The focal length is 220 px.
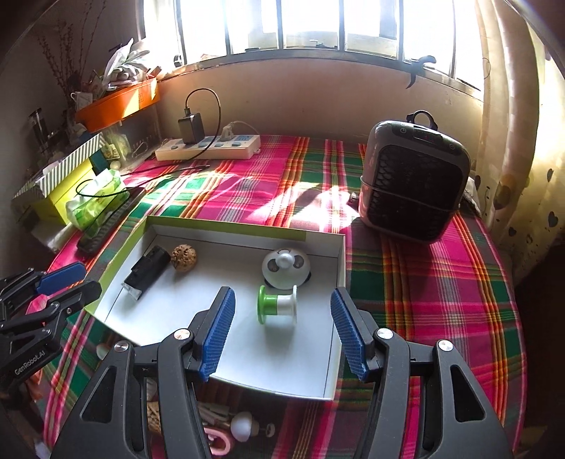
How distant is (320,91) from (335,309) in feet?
1.59

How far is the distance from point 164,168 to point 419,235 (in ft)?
1.58

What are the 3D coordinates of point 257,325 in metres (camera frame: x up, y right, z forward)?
(-0.077, -0.020, 0.179)

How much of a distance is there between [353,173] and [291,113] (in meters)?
0.24

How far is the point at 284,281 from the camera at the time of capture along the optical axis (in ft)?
0.64

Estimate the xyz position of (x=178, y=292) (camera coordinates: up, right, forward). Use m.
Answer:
(-0.057, -0.106, 0.202)

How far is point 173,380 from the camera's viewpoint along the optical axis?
0.167 ft

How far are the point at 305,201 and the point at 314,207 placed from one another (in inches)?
0.68

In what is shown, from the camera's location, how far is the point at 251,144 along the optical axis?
0.39 m

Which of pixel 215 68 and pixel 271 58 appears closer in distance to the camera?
pixel 271 58

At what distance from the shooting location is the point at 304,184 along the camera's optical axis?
0.33 metres

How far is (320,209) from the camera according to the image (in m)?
0.28

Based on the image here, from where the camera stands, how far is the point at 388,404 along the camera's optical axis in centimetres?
4.2

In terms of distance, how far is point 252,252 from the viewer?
0.769ft

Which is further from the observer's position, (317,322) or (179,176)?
(179,176)

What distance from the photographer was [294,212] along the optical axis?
0.920 feet

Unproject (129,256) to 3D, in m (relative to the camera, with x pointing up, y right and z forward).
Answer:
(-0.023, -0.181, 0.214)

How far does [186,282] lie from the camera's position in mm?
211

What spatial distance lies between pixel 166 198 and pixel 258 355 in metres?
0.29

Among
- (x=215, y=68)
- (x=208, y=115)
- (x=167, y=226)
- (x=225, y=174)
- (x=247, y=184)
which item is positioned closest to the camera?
(x=167, y=226)

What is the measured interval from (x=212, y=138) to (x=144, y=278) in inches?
14.22

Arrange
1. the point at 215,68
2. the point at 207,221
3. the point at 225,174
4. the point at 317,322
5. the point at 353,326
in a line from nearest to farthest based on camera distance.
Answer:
1. the point at 353,326
2. the point at 317,322
3. the point at 207,221
4. the point at 225,174
5. the point at 215,68

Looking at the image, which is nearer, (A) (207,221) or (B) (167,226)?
(A) (207,221)
